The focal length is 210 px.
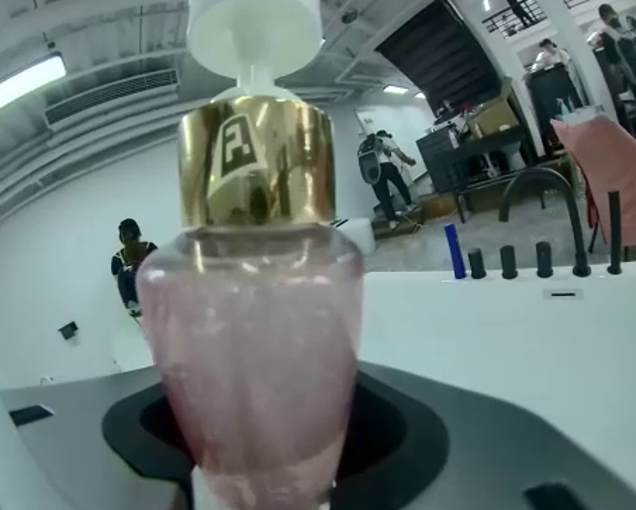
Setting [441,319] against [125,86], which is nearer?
[441,319]

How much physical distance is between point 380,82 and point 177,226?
4720 mm

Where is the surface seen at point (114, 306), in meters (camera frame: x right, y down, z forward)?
(-2.068, 0.553, 1.557)

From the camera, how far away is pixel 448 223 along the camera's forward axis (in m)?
2.679

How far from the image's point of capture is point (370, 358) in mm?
936

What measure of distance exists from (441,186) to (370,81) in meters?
2.550

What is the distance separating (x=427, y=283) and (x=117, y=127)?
106.06 inches

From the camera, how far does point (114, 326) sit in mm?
1528

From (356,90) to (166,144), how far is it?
4376 millimetres

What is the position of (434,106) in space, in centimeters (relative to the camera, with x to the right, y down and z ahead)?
(236.6, -283.6, 351.7)

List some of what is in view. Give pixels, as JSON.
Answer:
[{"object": "bottle", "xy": [249, 359]}, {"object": "bathtub", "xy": [532, 306]}]

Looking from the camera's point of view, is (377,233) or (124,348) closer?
(124,348)

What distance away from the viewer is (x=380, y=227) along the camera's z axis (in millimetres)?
3396

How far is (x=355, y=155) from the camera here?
4.007 metres

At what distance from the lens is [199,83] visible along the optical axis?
1912mm

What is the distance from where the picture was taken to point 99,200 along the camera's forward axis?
1526mm

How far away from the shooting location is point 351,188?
12.460 ft

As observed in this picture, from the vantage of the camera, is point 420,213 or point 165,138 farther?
point 420,213
